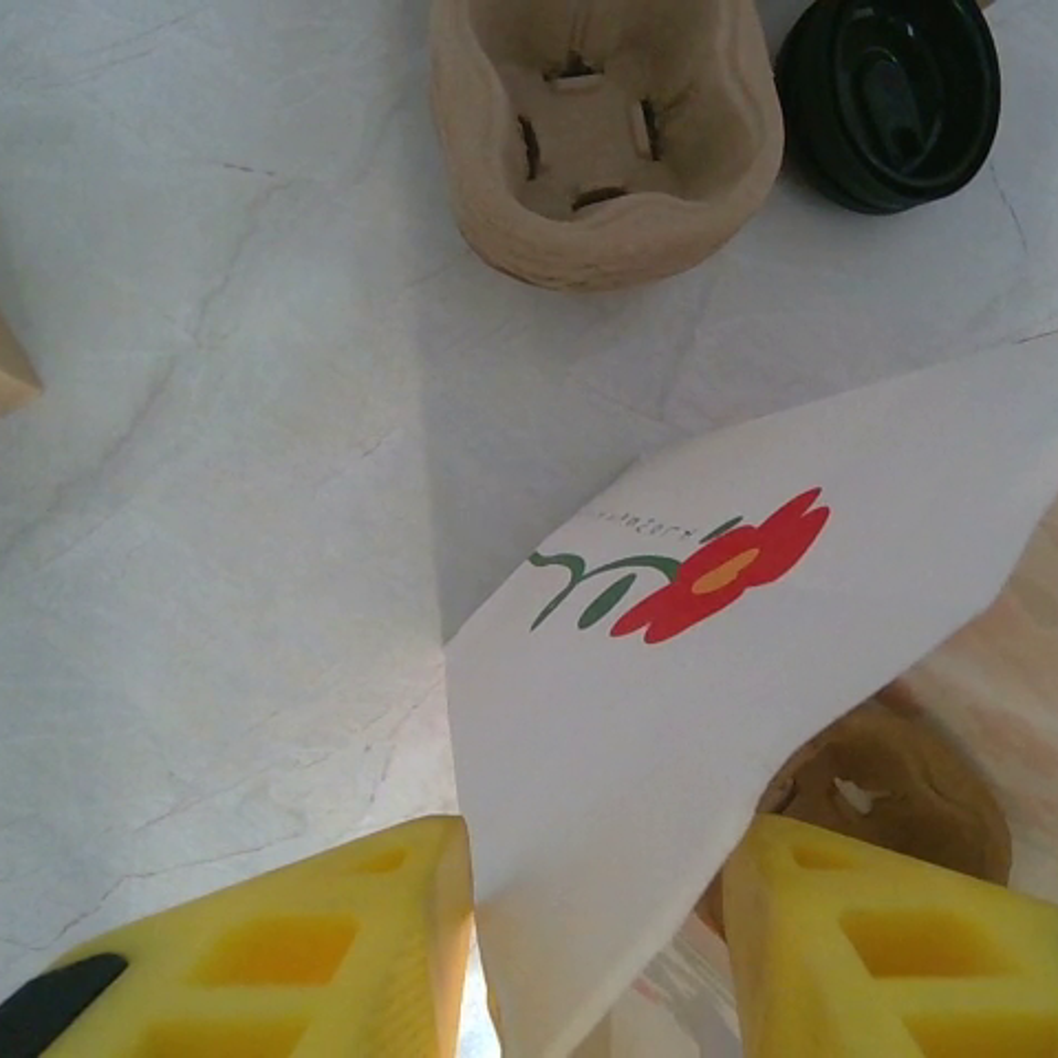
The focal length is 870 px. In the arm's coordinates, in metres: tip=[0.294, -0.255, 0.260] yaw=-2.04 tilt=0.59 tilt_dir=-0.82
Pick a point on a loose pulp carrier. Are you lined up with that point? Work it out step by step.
Loose pulp carrier: at (602, 133)
Going straight down, the gripper lands at: (596, 859)
Gap right in the picture ≈ 0.049 m
Gap up in the picture ≈ 0.195 m
Picture right, in the arm's axes = (cos(yaw), sin(yaw)) = (cos(-2.04), sin(-2.04)) = (-0.452, -0.892)
Picture up, in the arm's axes = (-sin(yaw), cos(yaw)) = (0.892, -0.452)
Move = gap right * picture right + gap up * picture up = 0.049 * (-0.452, -0.892) + 0.195 * (0.892, -0.452) = (0.152, -0.132) m
Target = tip + move = (0.294, -0.255) + (0.152, -0.132) = (0.446, -0.387) m
Length of the move = sqrt(0.152^2 + (-0.132)^2) = 0.201 m
Lined up (within 0.02 m)? 0.201 >= 0.02, so no
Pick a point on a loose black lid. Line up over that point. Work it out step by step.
Loose black lid: at (889, 98)
Going straight down, the gripper lands at: (596, 859)
Gap right in the picture ≈ 0.171 m
Gap up in the picture ≈ 0.234 m
Picture right, in the arm's axes = (cos(yaw), sin(yaw)) = (cos(-2.04), sin(-2.04)) = (-0.452, -0.892)
Picture up, in the arm's axes = (-sin(yaw), cos(yaw)) = (0.892, -0.452)
Move = gap right * picture right + gap up * picture up = 0.171 * (-0.452, -0.892) + 0.234 * (0.892, -0.452) = (0.131, -0.258) m
Target = tip + move = (0.294, -0.255) + (0.131, -0.258) = (0.425, -0.513) m
Length of the move = sqrt(0.131^2 + (-0.258)^2) = 0.289 m
Already lined up (within 0.02 m)? 0.289 >= 0.02, so no
